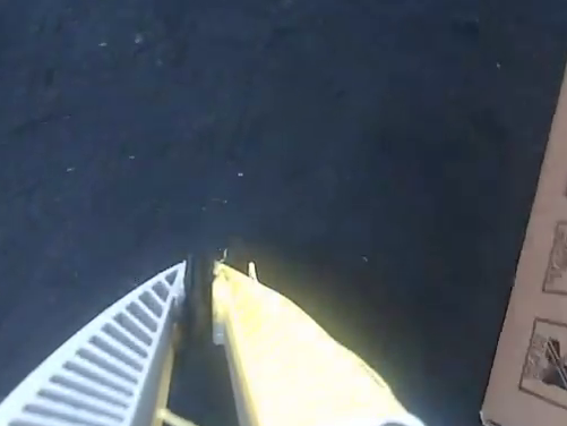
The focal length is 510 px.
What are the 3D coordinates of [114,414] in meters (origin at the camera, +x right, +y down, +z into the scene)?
(-0.027, 0.032, 0.082)

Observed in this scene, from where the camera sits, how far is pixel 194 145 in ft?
0.533

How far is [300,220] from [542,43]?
108mm

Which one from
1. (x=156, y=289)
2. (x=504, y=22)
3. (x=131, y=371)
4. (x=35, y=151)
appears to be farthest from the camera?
(x=504, y=22)

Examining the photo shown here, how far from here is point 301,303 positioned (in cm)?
16.5

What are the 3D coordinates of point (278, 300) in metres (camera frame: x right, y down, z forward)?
(-0.001, 0.020, 0.118)

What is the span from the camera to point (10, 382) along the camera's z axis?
0.147 m

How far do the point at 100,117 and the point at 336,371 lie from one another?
0.109 m

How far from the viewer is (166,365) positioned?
107 millimetres

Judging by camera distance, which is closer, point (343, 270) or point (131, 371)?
point (131, 371)

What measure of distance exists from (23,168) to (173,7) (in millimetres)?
70

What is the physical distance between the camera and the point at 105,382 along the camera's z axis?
0.290ft

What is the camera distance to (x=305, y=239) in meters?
0.167

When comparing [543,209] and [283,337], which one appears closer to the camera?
[283,337]

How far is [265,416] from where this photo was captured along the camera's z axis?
0.083m

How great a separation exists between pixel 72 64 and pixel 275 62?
0.211ft

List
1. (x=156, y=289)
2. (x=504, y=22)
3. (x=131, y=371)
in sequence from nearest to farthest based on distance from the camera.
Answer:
(x=131, y=371)
(x=156, y=289)
(x=504, y=22)

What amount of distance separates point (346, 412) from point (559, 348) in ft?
0.314

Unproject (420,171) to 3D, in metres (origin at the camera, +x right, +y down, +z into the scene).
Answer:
(0.046, -0.014, 0.176)

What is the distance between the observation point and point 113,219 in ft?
0.511

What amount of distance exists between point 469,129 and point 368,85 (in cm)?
3.8

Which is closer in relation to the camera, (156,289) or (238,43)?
(156,289)

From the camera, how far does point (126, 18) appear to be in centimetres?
16.1
